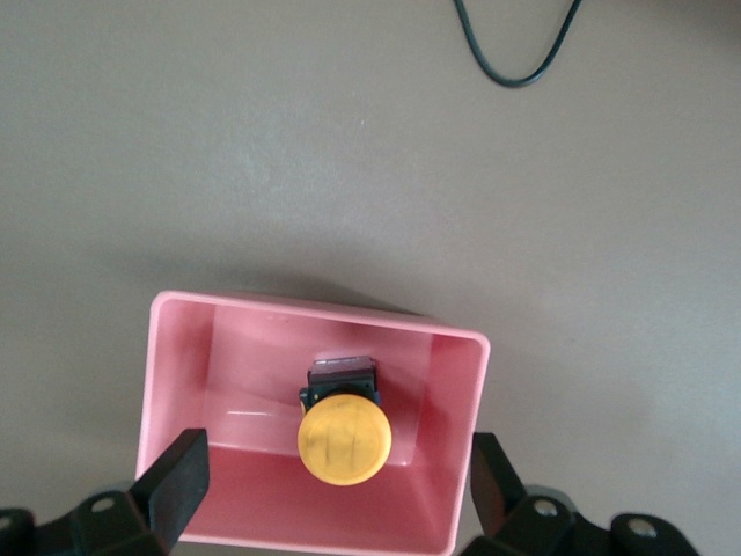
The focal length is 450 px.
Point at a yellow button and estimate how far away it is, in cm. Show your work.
Pixel: (345, 429)
Edge pixels: (298, 439), (390, 439)
Size in the image = 390 - 298 = 92 px
Real size ≈ 3.8 cm
Depth = focal length * real size / size in the image = 450 * 3.8 / 92 = 18.6 cm
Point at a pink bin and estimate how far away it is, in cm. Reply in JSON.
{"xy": [229, 358], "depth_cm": 25.5}
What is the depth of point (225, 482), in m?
0.236
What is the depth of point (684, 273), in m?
0.274
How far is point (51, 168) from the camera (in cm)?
23.8
